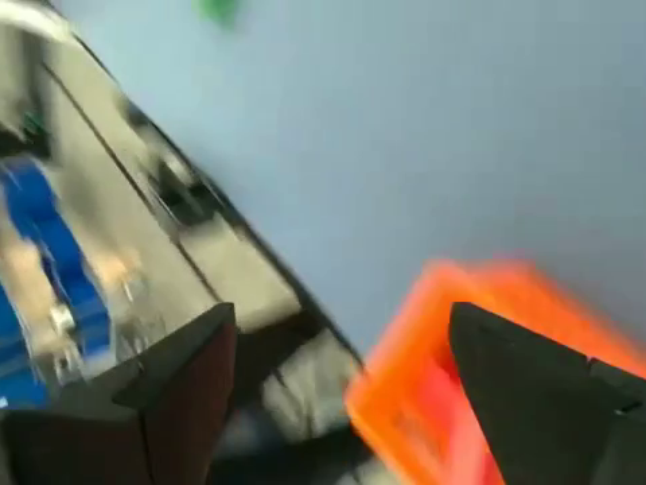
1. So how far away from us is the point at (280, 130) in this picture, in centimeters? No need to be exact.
Around 28 centimeters.
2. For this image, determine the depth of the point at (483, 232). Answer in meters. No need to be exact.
The camera is 0.21 meters from the point at (483, 232).
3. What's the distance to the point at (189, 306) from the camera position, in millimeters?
Around 2528 millimeters.
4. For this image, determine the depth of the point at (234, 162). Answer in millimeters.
It's about 334 millimeters away.
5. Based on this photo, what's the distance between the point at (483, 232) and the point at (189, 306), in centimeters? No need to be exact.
They're about 251 centimeters apart.
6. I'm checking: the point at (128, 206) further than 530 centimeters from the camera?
no
